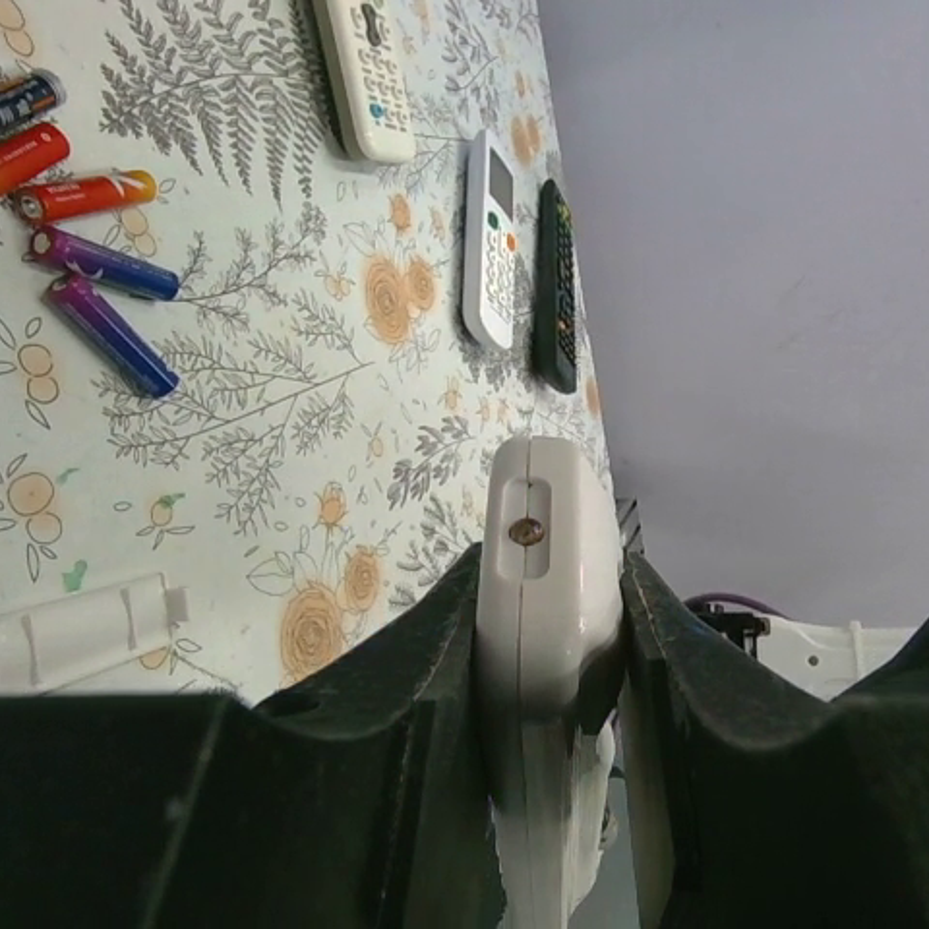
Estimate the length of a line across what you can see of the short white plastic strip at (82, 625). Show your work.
True size ≈ 2.3 cm
Edges: (75, 595), (94, 674)
Size in the image = sqrt((94 - 75)^2 + (674 - 595)^2) = 81 px
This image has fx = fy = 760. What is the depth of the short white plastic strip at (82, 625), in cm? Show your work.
Depth = focal length * true size / size in the image = 760 * 2.3 / 81 = 21.6 cm
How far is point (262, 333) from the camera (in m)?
0.294
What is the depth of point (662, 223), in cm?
74.1
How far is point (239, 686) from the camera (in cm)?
26.5
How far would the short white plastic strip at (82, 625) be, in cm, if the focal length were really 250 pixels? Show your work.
Depth = focal length * true size / size in the image = 250 * 2.3 / 81 = 7.1 cm
